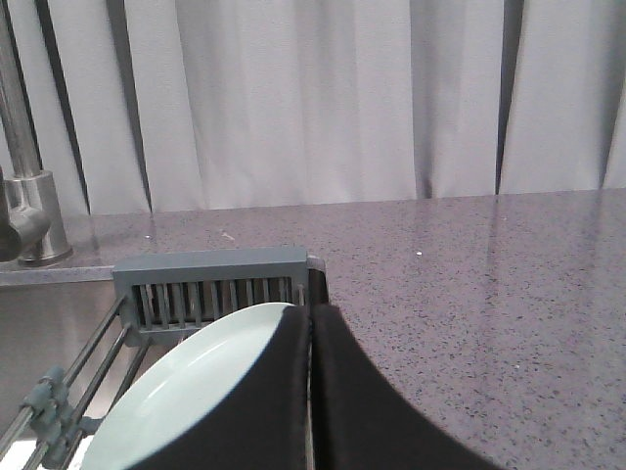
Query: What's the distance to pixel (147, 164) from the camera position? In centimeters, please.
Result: ~66 centimeters
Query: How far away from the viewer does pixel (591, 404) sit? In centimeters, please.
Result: ~28 centimeters
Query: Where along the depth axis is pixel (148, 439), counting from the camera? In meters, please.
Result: ~0.34 meters
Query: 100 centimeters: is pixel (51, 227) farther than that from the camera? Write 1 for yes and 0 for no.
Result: 0
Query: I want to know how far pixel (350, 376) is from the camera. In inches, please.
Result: ~3 inches
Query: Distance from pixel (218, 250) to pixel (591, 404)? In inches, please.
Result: ~15 inches
